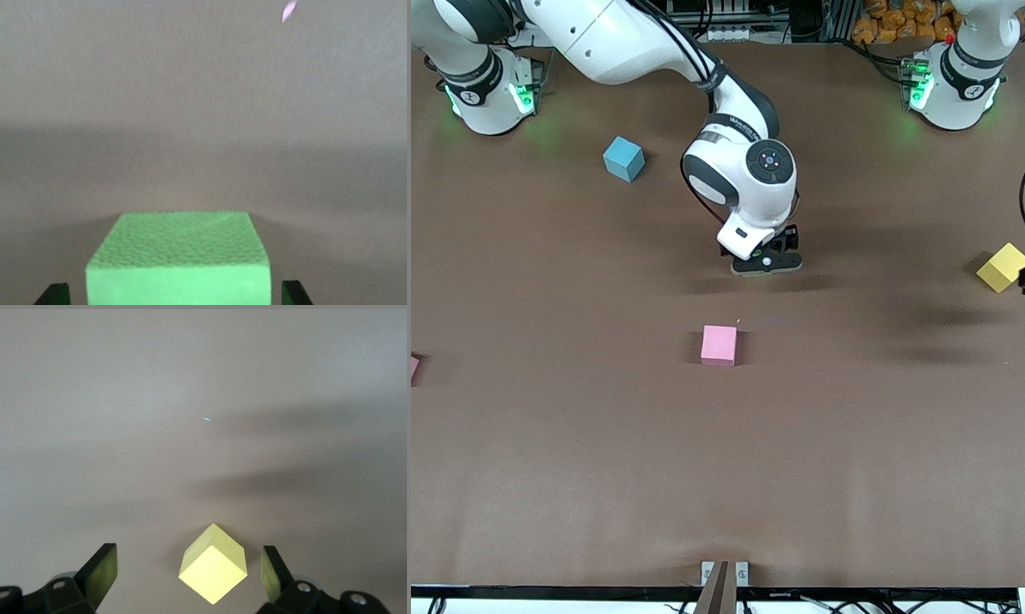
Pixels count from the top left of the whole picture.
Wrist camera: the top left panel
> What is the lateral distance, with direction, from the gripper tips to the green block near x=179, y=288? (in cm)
right 0.3 centimeters
